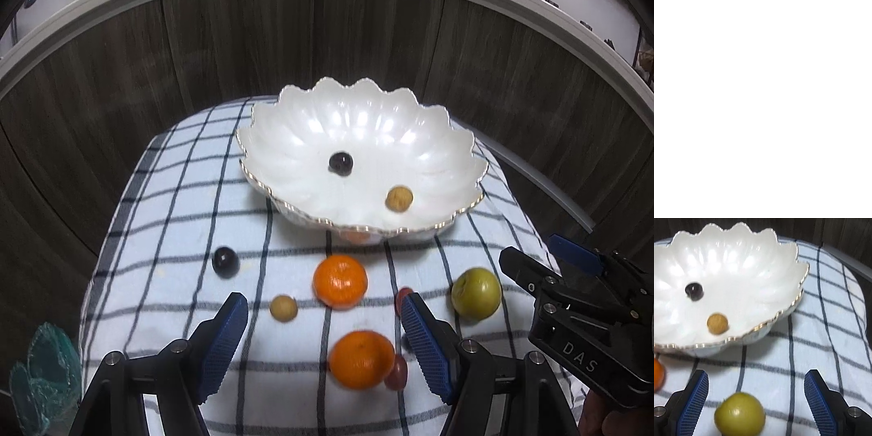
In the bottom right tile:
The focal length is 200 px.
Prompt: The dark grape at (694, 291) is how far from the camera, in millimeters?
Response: Approximately 286 millimeters.

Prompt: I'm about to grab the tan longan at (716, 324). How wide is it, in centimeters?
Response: Approximately 2.8 centimeters.

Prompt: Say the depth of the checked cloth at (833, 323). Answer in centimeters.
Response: Approximately 26.7 centimeters.

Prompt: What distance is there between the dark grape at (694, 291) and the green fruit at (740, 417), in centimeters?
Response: Approximately 20.2 centimeters.

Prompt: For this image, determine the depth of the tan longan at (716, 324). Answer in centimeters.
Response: Approximately 24.6 centimeters.

